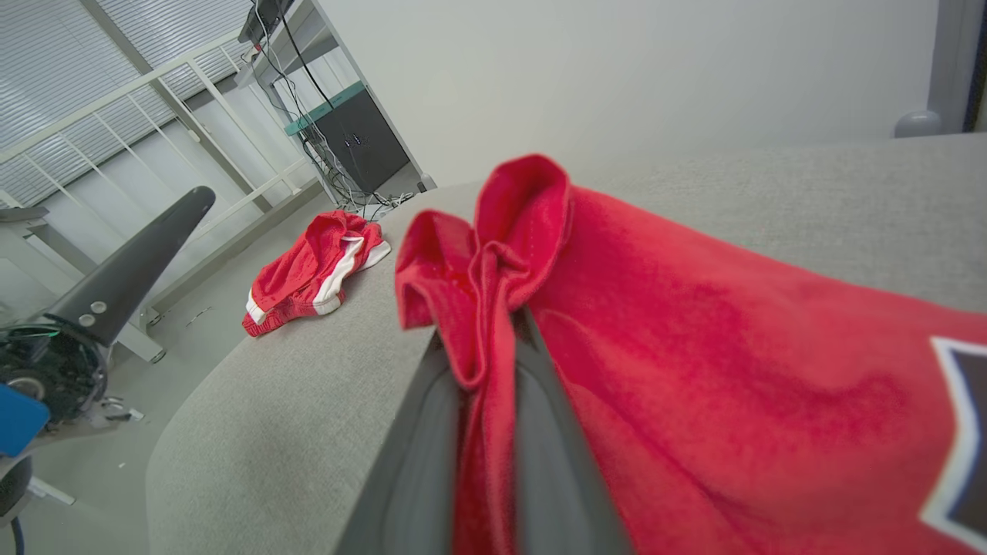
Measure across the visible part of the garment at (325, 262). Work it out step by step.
Actual size ≈ 18.0 cm
Endpoints: (251, 334), (368, 222)
Size in the image = √((368 - 251)² + (334 - 222)²) = 162 px
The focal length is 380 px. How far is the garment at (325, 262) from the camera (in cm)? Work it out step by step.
Depth = focal length × actual size / size in the image = 380 × 18.0 / 162 = 42.2 cm
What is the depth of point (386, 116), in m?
1.00
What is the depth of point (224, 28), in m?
2.37
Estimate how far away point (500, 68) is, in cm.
68.4
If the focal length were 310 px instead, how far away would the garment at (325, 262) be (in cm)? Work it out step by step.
Depth = focal length × actual size / size in the image = 310 × 18.0 / 162 = 34.4 cm
